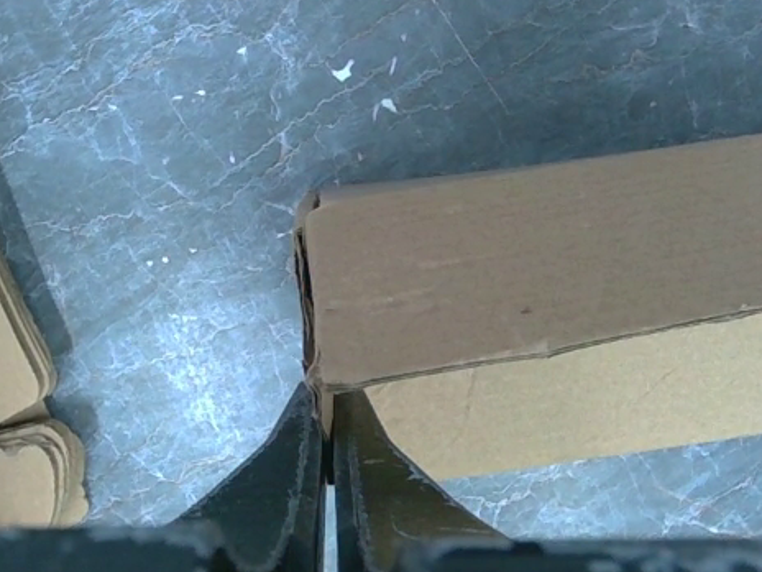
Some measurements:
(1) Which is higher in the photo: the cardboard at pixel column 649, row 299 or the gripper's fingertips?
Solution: the cardboard at pixel column 649, row 299
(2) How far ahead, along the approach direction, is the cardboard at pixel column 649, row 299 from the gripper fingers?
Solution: ~1.2 cm
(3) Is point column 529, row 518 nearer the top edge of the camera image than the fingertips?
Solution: no
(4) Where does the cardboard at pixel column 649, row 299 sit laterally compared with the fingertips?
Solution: right 6.5 cm
